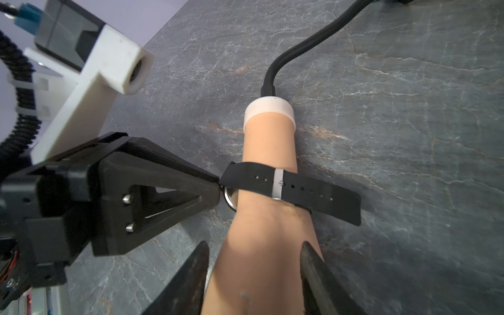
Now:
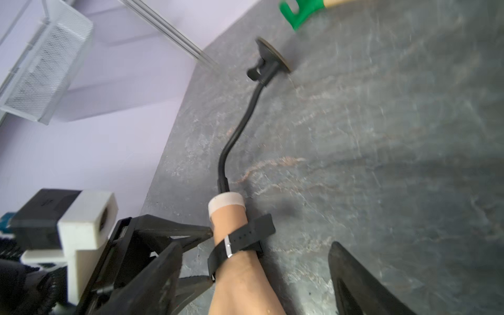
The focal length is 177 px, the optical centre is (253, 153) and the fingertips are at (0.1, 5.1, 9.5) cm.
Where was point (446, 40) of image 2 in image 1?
out of view
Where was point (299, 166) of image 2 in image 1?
[338, 145]
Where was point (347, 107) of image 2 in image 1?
[428, 100]
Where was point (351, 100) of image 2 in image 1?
[435, 95]
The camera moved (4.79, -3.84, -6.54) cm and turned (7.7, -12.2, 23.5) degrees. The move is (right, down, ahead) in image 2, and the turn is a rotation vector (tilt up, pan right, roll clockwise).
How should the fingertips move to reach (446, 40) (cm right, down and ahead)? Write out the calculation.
Same point in image 1: out of view, so can't triangulate
Estimated depth: about 14.7 cm
Right of the camera: about 16.2 cm
Down from the camera: about -8.8 cm
From the fingertips = (right, down, depth) - fingertips = (16.2, -8.8, 14.7) - (0.1, 5.1, 9.5) = (16.1, -13.9, 5.2) cm
Between the fingers? no
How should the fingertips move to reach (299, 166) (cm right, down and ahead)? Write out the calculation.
Same point in image 1: (338, 145)
Lens distortion: small
With the camera's turn undone = (338, 145) rotated by (-7.7, 12.2, -23.5) degrees = (381, 123)
Parallax in x = 381 - 299 = 82 px
Pixels from centre = 381 - 253 = 128 px
Depth = (focal length * move right - pixels from centre * move ahead) / parallax = (177 * 4.79 - 128 * (-6.54)) / 82 = (847.83 - (-837.12)) / 82 = 1684.95 / 82 = 20.5 cm
Right of the camera = (x - centre x) * depth / focal length = (299 - 253) * 20.5 / 177 = 5.3 cm
Down from the camera = (y - centre y) * depth / focal length = (166 - 153) * 20.5 / 177 = 1.5 cm
From the fingertips = (right, down, depth) - fingertips = (5.3, 1.5, 20.5) - (0.1, 5.1, 9.5) = (5.2, -3.6, 11.0) cm
Between the fingers? no
